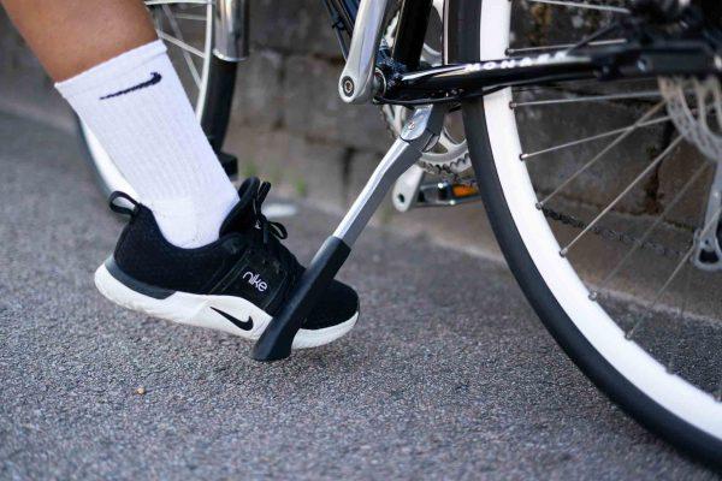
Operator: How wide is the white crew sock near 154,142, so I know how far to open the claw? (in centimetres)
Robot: Maybe 9.3 centimetres.
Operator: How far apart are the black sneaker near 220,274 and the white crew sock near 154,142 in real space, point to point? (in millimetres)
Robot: 155 millimetres
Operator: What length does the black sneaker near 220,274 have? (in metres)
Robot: Estimated 0.263 metres.
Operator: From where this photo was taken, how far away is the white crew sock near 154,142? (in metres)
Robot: Its depth is about 1.367 metres.
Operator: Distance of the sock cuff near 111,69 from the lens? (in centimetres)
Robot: I'd estimate 132.8 centimetres.
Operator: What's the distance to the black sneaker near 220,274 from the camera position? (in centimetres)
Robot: Maybe 140.5 centimetres.
